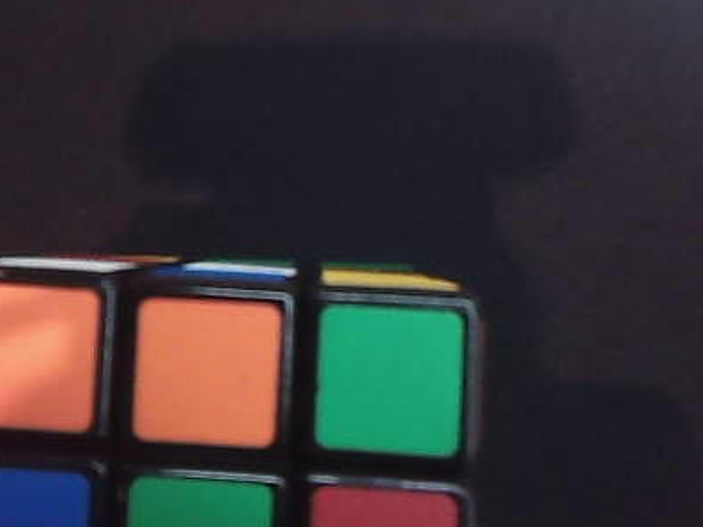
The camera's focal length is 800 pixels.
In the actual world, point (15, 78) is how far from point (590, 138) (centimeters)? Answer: 11.4
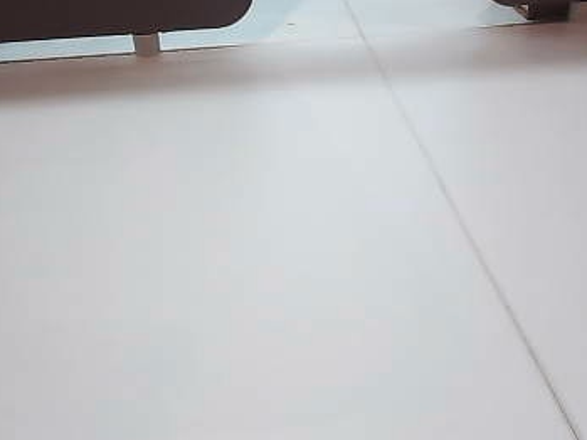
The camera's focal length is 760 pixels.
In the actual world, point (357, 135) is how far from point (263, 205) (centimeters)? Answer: 11.4
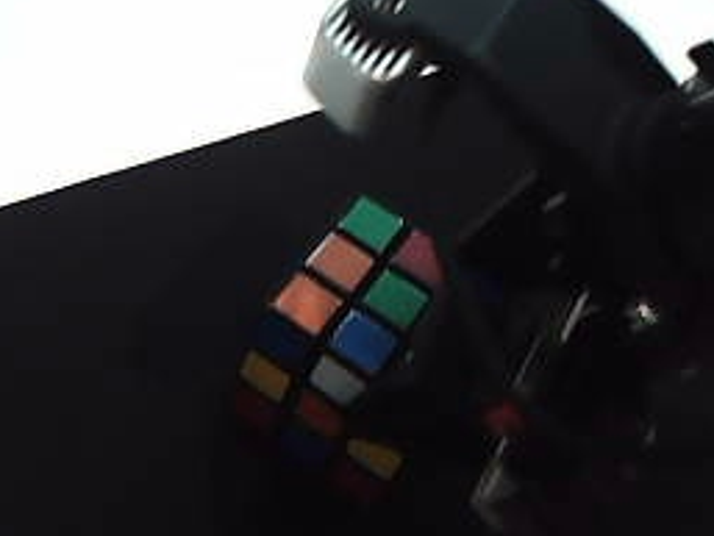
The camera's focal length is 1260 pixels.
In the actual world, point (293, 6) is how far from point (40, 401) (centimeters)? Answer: 22.8
